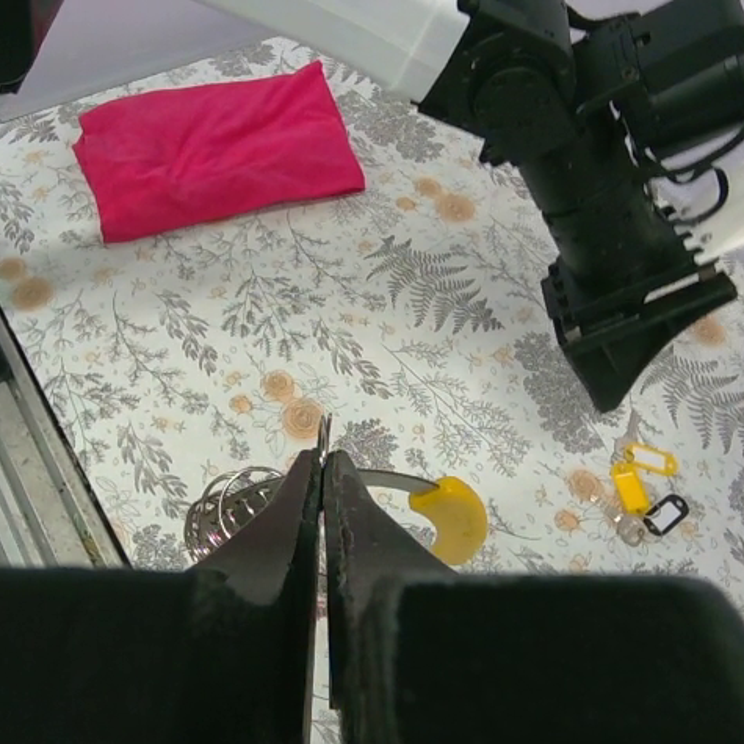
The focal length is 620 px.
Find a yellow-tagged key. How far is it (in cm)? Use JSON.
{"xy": [647, 458], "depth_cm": 54.5}
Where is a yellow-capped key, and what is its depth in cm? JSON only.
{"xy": [630, 489], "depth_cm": 52.6}
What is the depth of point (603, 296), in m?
0.367
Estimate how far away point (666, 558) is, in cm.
50.3
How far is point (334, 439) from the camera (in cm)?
53.4
